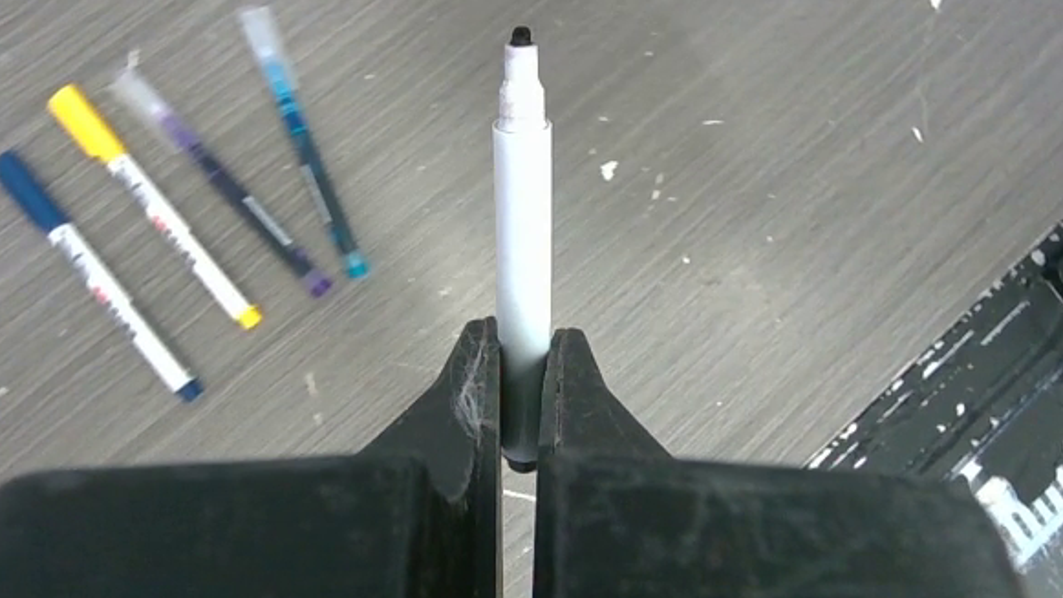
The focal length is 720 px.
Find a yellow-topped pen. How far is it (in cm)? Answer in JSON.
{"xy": [72, 110], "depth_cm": 32.7}
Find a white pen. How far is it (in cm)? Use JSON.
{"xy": [522, 138], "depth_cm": 10.7}
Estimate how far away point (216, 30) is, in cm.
34.9
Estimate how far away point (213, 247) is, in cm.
34.3
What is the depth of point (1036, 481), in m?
0.401
